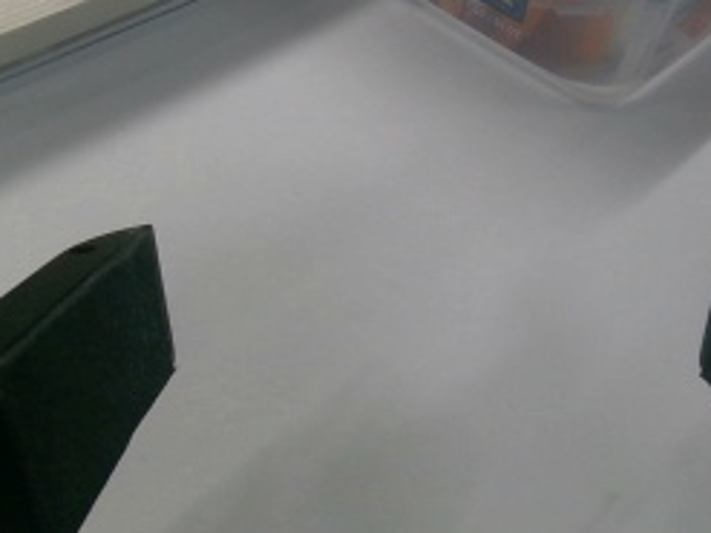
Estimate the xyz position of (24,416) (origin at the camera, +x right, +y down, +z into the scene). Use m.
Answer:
(-0.035, 0.016, 0.068)

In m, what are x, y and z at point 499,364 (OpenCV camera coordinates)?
(0.034, 0.023, 0.147)

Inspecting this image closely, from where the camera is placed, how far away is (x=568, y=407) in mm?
140

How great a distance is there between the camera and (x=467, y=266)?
16.3 centimetres

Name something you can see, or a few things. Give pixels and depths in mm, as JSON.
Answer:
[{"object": "box", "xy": [588, 1], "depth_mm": 176}]

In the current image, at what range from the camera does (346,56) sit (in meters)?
0.213

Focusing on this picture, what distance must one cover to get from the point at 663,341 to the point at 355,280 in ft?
0.257

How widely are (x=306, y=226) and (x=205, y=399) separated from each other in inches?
2.11

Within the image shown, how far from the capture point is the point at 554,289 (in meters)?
0.159

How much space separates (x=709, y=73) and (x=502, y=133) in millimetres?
83

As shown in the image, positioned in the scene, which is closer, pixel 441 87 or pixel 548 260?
pixel 548 260

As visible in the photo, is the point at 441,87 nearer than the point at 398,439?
No

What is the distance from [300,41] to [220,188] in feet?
0.231

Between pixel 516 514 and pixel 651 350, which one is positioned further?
pixel 651 350

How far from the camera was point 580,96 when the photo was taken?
7.91 inches

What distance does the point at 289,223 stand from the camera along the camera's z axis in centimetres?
17.2

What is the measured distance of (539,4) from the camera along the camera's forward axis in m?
0.187

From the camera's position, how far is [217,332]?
0.152 m
